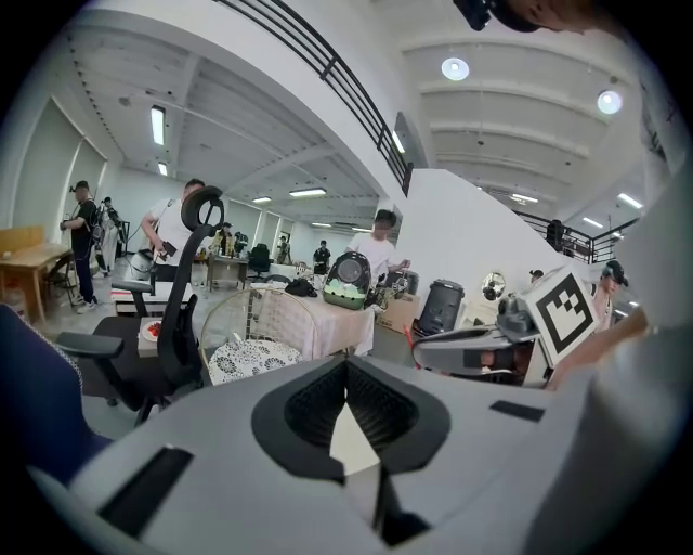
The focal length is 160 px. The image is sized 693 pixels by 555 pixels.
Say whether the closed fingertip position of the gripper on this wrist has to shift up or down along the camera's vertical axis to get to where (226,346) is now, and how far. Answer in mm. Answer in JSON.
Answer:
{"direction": "down", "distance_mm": 254}

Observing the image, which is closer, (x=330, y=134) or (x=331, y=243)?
(x=330, y=134)

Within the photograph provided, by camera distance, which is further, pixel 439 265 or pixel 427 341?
pixel 439 265

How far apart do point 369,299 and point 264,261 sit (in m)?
4.306

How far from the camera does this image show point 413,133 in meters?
3.522

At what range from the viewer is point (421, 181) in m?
3.421

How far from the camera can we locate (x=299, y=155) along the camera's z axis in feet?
7.569

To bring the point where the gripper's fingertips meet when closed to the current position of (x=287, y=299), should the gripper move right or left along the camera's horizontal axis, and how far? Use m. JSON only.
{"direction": "left", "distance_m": 0.372}

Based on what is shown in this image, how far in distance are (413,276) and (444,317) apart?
2.935ft

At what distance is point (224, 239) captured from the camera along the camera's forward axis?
300.7cm

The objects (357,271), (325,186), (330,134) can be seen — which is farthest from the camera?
(325,186)

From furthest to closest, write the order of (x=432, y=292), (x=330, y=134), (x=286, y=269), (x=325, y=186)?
1. (x=286, y=269)
2. (x=325, y=186)
3. (x=432, y=292)
4. (x=330, y=134)

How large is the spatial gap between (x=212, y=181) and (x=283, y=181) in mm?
2633

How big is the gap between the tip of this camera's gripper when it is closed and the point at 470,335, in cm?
16.2

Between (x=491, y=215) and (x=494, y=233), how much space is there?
417 millimetres

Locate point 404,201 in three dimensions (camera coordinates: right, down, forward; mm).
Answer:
(1376, -1768, 3454)

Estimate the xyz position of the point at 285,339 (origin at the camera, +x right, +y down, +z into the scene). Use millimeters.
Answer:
(-384, 404, 982)

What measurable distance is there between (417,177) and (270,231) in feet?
15.247

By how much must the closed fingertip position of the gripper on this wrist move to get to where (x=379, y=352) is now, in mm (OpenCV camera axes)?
(411, 862, 1743)

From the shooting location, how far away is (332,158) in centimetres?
241.3

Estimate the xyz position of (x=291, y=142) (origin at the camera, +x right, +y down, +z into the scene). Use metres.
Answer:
(-0.835, -2.126, 2.074)

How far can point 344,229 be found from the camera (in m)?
5.322

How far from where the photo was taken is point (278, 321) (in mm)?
1040

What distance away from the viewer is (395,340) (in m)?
2.292

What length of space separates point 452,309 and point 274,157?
4213mm

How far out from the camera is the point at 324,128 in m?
1.392
